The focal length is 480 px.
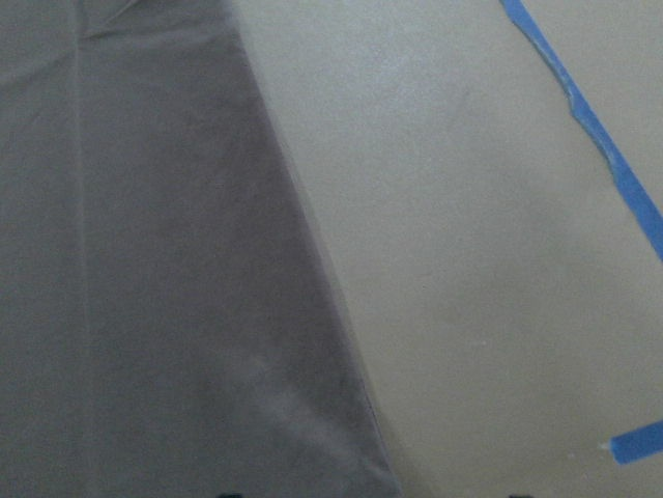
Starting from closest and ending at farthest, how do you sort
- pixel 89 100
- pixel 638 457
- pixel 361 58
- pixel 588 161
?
pixel 638 457
pixel 588 161
pixel 361 58
pixel 89 100

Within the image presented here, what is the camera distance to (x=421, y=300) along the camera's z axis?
0.732 ft

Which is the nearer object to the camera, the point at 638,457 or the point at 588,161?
the point at 638,457

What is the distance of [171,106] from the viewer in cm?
28.9

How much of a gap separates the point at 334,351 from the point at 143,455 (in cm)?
10.4

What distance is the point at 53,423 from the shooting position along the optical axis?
243 millimetres

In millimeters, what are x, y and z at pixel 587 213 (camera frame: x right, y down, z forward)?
(117, -16, 219)

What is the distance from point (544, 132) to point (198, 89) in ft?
0.644

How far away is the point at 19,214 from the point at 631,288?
331 millimetres

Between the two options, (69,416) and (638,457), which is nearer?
(638,457)

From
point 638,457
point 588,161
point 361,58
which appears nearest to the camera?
point 638,457

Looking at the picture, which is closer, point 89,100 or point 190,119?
point 190,119

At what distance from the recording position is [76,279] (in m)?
0.266

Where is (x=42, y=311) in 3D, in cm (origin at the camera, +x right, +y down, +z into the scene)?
(-16.0, 3.6, 26.4)

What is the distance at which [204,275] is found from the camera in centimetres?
25.1

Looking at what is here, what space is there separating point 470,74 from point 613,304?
0.441 ft

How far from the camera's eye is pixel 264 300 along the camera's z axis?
9.42 inches

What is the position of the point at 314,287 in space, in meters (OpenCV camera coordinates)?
(-0.009, 0.020, 0.236)

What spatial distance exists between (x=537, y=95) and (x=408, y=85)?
0.215 ft

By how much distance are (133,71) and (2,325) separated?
6.69 inches

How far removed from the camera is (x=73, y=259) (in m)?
0.271

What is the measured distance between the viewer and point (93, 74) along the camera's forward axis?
12.23 inches

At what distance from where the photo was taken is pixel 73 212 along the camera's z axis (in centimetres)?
28.1
